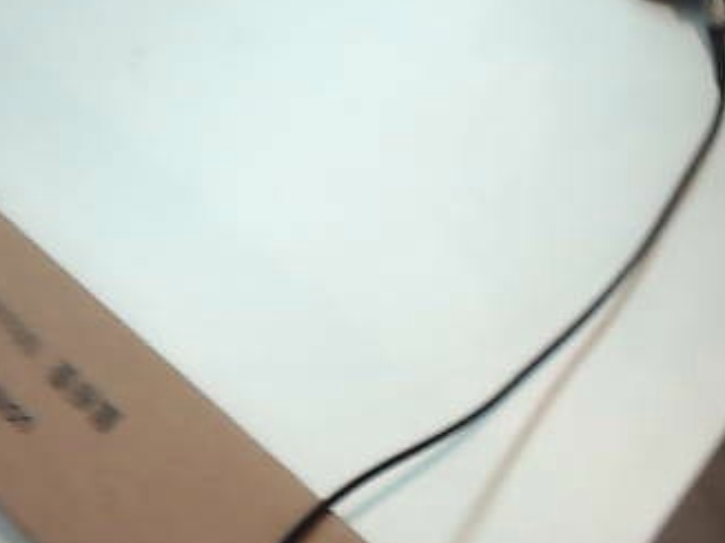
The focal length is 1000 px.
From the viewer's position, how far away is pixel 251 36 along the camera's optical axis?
0.451m

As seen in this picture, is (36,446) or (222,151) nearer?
(36,446)

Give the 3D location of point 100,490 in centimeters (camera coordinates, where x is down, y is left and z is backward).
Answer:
(6.7, 7.9, -31.9)

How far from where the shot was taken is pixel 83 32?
0.456 meters

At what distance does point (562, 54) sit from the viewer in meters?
0.441

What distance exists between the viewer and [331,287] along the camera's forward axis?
407 mm

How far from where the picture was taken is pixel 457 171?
0.423m

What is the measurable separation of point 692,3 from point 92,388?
1.013ft

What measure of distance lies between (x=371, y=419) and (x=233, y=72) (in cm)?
16.7

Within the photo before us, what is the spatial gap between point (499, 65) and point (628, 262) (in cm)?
10.7

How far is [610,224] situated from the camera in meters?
0.411

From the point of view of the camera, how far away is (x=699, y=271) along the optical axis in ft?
1.316

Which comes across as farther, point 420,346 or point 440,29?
point 440,29

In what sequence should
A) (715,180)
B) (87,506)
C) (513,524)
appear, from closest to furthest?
(87,506) → (513,524) → (715,180)

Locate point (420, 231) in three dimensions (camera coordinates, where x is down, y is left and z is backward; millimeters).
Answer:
(-17, -24, -414)

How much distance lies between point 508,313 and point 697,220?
3.53 inches

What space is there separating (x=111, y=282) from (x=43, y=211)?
4.4cm

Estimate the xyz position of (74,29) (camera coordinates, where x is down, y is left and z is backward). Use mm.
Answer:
(-108, 128, -456)

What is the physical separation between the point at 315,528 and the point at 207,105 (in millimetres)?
206

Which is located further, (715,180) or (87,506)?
(715,180)

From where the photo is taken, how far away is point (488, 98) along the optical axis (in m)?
0.434

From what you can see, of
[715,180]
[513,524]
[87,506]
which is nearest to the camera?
[87,506]

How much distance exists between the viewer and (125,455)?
0.322 metres
